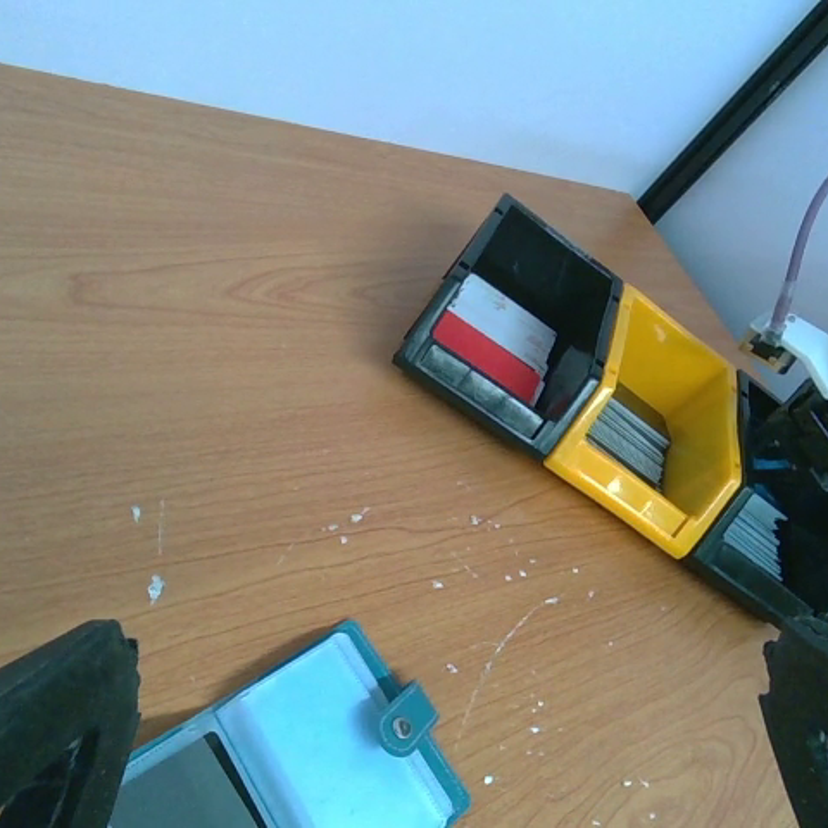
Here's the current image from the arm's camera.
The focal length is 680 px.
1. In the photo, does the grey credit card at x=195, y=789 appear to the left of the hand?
yes
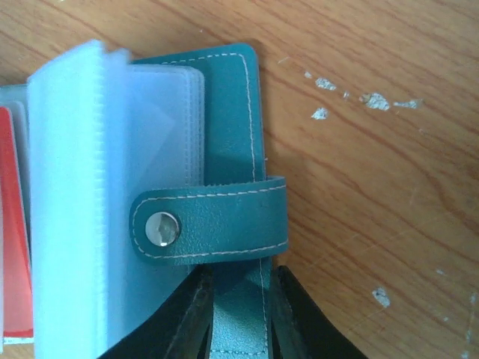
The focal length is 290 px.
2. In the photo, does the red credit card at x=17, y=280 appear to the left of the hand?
yes
